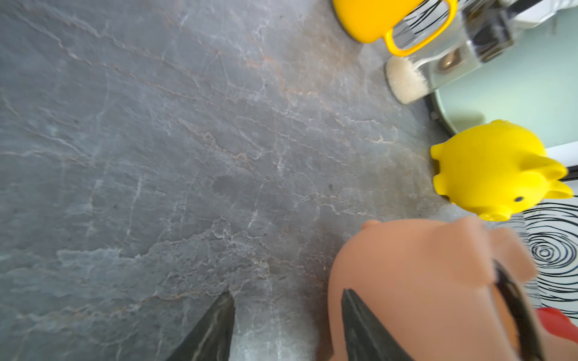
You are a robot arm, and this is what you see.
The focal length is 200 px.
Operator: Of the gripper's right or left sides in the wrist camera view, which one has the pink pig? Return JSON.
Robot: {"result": "right"}
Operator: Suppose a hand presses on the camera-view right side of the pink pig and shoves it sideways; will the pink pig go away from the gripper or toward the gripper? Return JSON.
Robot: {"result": "toward the gripper"}
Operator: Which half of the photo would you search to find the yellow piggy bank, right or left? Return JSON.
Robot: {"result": "right"}
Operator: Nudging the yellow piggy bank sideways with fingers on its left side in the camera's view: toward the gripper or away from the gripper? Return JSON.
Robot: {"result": "away from the gripper"}
